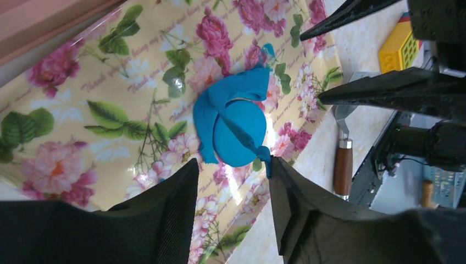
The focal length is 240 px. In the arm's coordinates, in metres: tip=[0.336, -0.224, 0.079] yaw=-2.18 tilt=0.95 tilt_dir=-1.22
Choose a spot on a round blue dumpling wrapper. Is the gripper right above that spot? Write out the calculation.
Round blue dumpling wrapper: at (245, 114)
Going straight down, the gripper lands at: (193, 148)
Error right in the picture ≈ 0.051 m
Error up in the picture ≈ 0.026 m
Picture right, in the arm's axes = (cos(yaw), sin(yaw)) = (cos(-2.18), sin(-2.18)) = (-0.572, -0.820)
Picture up, in the arm's axes = (-sin(yaw), cos(yaw)) = (0.820, -0.572)
Move = error right × picture right + error up × picture up = 0.051 × (-0.572, -0.820) + 0.026 × (0.820, -0.572) = (-0.008, -0.057) m
Target = tip + move = (0.336, -0.224) + (-0.008, -0.057) = (0.328, -0.281) m
Length of the move = √((-0.008)² + (-0.057)²) = 0.058 m
Lined up (within 0.02 m)? 0.058 ≥ 0.02, so no
